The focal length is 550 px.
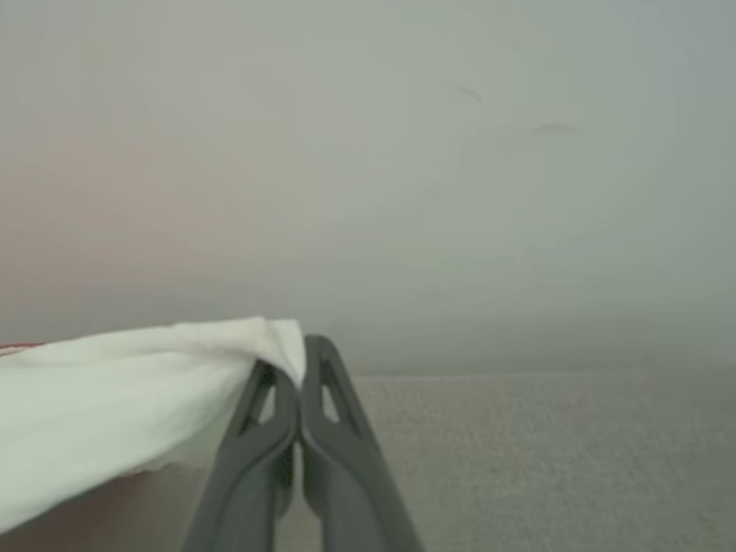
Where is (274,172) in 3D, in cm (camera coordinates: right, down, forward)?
(-6.0, -6.7, 35.1)

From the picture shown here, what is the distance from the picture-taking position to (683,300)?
432mm

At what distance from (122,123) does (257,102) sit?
84mm

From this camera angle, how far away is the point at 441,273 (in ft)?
1.33

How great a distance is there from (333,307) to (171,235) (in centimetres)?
13.1

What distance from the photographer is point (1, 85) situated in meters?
0.31

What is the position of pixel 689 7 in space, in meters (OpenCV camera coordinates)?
(0.166, -0.140, 0.315)

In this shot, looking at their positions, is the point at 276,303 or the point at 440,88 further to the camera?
the point at 276,303

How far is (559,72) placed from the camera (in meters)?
0.33

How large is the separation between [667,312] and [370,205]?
242mm

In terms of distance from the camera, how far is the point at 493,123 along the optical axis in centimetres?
34.5

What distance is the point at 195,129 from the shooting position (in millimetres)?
331

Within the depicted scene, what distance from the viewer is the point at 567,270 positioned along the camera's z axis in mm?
410

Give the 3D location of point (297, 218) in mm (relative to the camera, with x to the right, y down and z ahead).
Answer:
(-48, -40, 372)

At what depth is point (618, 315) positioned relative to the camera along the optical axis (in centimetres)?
43.8

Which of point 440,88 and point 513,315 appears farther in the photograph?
point 513,315

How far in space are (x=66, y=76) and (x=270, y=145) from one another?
125 millimetres

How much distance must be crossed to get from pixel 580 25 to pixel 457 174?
10.0cm

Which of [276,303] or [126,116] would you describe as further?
[276,303]

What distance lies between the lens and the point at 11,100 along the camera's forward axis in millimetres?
311

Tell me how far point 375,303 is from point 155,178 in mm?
180
